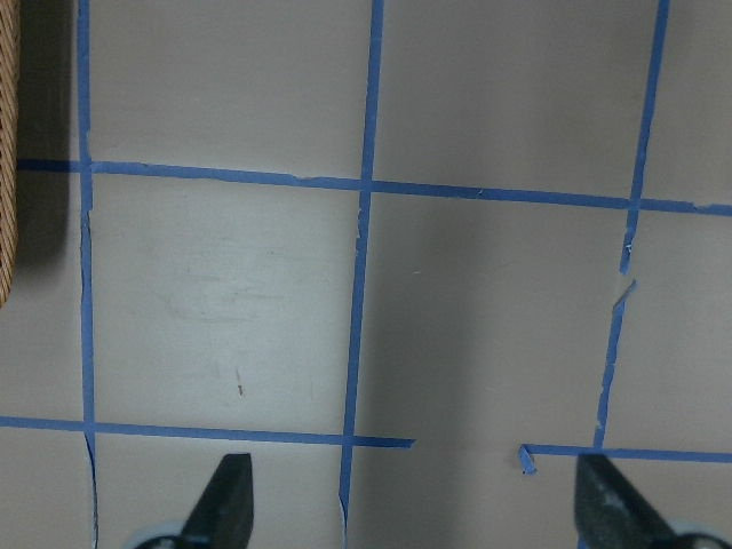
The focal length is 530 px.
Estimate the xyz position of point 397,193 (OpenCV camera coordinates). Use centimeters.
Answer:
(2.5, -7.3, 46.6)

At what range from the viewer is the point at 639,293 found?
0.489 metres

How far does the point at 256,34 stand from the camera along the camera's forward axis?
17.32 inches

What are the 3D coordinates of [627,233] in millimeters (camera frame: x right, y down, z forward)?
(233, -39, 479)

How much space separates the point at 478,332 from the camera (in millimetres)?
491

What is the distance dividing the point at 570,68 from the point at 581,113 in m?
0.040

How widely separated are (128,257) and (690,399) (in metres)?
0.540

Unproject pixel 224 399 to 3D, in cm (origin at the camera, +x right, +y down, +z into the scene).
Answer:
(-13.4, 11.5, 49.4)

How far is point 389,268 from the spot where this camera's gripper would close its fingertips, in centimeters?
32.4

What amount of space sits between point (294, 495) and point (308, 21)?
1.412ft

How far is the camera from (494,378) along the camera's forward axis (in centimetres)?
49.9

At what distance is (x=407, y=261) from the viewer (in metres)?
0.477

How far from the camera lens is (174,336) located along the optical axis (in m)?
0.482

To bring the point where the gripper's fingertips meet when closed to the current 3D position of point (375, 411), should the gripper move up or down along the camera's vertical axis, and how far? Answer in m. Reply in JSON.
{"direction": "down", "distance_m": 0.069}

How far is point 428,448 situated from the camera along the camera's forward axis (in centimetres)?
50.9

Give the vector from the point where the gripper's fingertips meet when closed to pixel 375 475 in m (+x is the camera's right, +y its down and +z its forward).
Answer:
(-0.006, 0.134, 0.351)

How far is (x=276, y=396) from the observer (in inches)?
19.47

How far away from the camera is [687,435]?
516 mm

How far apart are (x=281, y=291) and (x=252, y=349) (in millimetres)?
61

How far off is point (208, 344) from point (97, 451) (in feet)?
0.492

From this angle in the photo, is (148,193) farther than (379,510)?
No

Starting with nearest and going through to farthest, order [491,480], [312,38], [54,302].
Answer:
[312,38] < [54,302] < [491,480]

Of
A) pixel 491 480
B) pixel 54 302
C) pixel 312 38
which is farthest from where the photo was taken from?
pixel 491 480

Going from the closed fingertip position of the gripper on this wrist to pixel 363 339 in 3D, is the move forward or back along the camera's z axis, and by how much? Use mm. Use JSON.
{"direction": "forward", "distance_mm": 328}

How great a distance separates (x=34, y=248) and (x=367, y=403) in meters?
0.327

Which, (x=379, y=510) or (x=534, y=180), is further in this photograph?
(x=379, y=510)

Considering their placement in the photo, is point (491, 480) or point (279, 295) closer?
point (279, 295)
